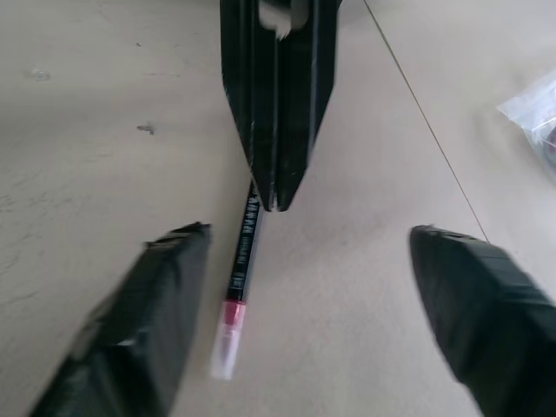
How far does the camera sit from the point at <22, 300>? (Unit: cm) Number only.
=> 12.8
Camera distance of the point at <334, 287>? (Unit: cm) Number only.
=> 18.3
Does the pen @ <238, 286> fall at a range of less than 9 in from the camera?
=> Yes.
